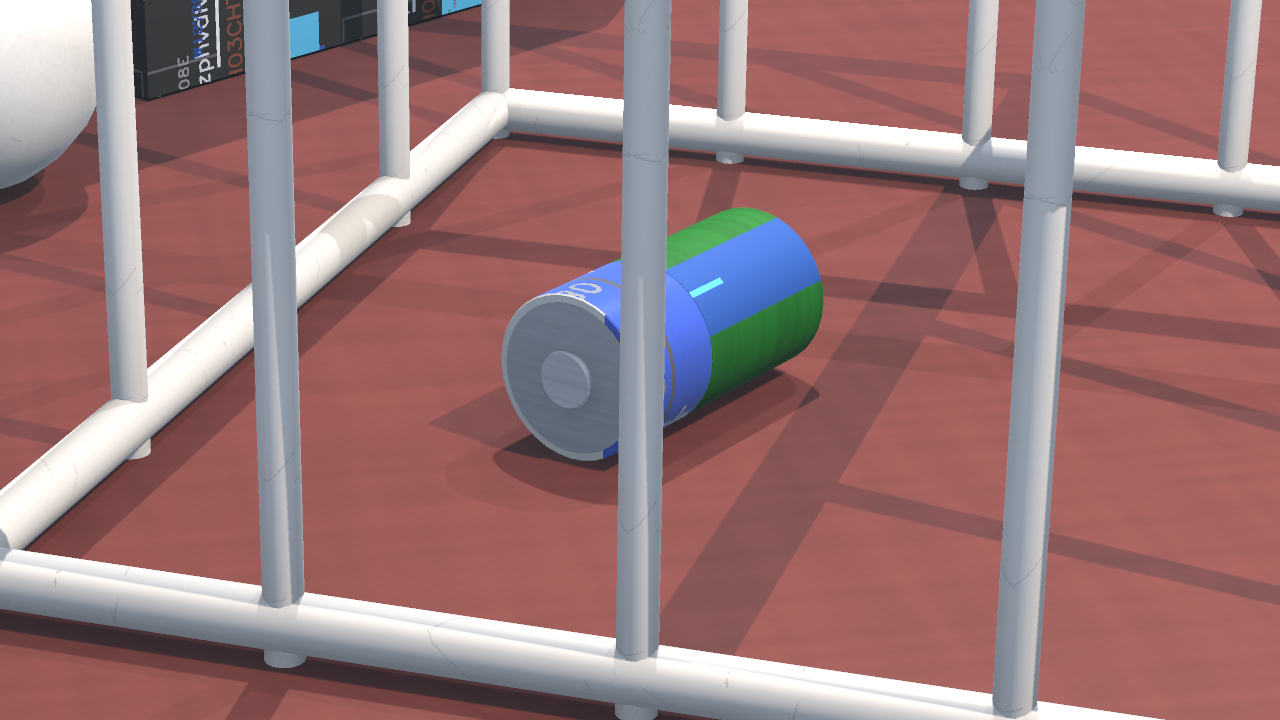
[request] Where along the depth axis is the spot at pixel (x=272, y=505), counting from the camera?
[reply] 0.399 meters
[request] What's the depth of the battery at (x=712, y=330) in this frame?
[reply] 0.473 meters
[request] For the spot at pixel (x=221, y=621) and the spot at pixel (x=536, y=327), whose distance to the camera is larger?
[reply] the spot at pixel (x=536, y=327)
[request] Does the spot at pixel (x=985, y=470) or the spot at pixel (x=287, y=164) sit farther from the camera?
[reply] the spot at pixel (x=985, y=470)
